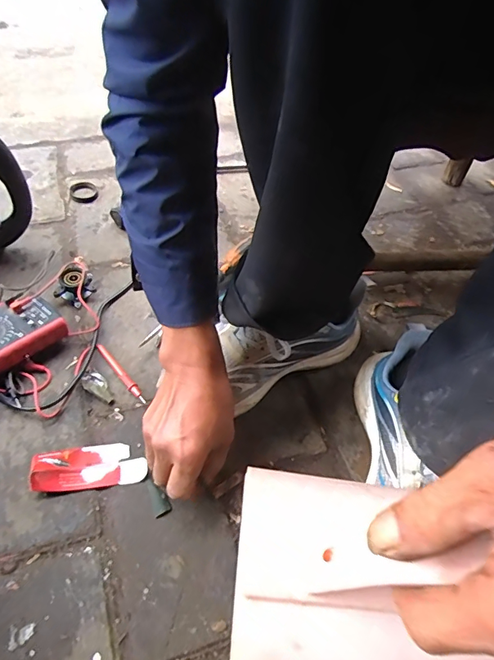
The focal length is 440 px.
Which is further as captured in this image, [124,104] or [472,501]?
[124,104]

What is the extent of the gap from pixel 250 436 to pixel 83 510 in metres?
0.19

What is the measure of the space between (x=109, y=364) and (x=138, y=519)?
0.607 feet

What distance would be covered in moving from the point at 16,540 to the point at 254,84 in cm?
44.3

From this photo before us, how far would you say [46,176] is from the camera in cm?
76.8

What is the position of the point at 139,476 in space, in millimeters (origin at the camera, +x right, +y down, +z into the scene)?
(-113, 154, 460)

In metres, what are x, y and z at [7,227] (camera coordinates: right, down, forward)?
(-0.334, -0.142, 0.602)

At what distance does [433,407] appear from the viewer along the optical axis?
0.34 meters

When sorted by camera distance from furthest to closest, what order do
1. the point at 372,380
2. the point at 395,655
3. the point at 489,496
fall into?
the point at 372,380 > the point at 395,655 > the point at 489,496

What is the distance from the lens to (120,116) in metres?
0.34

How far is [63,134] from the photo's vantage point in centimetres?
87.8

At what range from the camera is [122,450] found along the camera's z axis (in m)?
0.47

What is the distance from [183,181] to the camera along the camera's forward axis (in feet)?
1.17

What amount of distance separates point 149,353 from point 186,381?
16.9 centimetres

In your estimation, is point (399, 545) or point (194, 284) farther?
point (194, 284)

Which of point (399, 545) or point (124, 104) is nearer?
point (399, 545)

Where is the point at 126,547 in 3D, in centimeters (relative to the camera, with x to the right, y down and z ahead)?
(-11.6, 20.8, 42.2)

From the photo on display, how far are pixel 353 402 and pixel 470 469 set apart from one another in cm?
36.5

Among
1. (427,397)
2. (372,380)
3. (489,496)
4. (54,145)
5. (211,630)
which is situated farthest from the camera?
(54,145)

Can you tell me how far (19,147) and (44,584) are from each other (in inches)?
29.78

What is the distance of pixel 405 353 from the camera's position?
473mm

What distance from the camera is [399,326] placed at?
62.7 cm

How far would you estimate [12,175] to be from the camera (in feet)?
1.78
